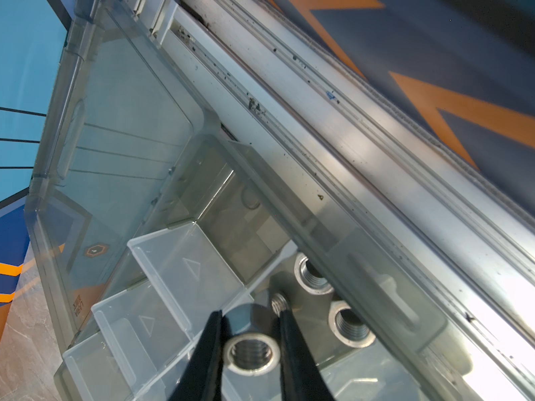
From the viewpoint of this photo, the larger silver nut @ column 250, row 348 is 8.7 cm away.
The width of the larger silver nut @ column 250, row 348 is 1.9 cm.
